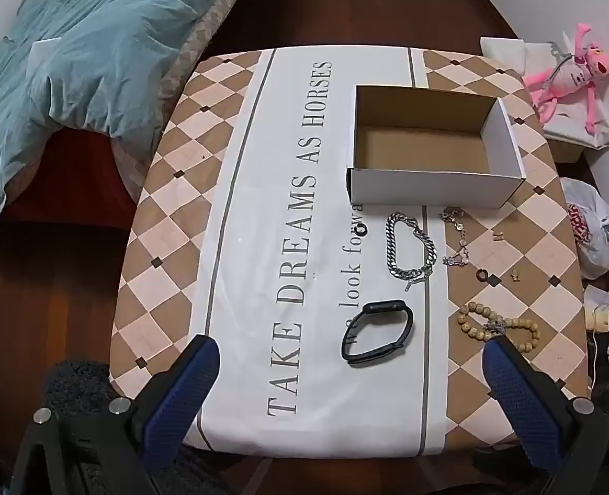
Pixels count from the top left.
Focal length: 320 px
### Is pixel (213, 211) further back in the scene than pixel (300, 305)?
Yes

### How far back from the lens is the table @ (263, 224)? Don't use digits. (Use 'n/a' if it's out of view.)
Three hundred fifty-nine millimetres

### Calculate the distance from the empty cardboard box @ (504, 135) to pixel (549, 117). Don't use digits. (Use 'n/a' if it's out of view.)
Six hundred three millimetres

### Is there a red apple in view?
No

